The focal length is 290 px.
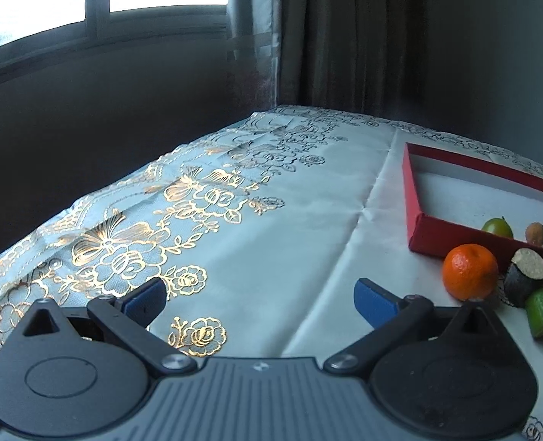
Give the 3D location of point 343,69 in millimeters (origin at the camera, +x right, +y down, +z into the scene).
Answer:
(219, -450, 749)

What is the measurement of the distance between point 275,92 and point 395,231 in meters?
0.555

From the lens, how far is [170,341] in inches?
5.69

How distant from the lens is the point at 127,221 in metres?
0.242

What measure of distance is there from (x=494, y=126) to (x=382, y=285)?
3.911 ft

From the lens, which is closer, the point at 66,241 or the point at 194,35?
the point at 66,241

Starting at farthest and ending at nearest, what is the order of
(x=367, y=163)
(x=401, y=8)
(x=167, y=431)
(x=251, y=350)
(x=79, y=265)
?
(x=401, y=8) > (x=367, y=163) > (x=79, y=265) > (x=251, y=350) > (x=167, y=431)

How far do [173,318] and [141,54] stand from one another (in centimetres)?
71.2

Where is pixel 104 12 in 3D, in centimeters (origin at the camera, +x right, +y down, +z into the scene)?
(-41.6, -52.1, 47.8)

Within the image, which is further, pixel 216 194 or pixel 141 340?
pixel 216 194

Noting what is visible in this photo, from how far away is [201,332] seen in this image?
0.153 m

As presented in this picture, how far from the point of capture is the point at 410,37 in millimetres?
943

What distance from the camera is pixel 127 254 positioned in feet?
0.671

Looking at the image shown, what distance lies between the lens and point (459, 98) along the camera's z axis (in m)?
0.959

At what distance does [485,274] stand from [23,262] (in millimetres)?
374

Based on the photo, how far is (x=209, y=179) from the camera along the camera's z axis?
0.315 meters

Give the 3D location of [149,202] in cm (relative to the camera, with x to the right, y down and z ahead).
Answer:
(-12.4, -1.8, 27.3)

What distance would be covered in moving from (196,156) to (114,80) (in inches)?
17.81

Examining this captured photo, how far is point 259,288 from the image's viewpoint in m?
0.184

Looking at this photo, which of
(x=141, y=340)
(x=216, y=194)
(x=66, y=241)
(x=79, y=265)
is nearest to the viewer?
(x=141, y=340)

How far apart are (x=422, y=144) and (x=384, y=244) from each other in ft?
1.031

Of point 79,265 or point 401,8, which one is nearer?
point 79,265

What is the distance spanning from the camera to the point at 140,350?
0.064 m
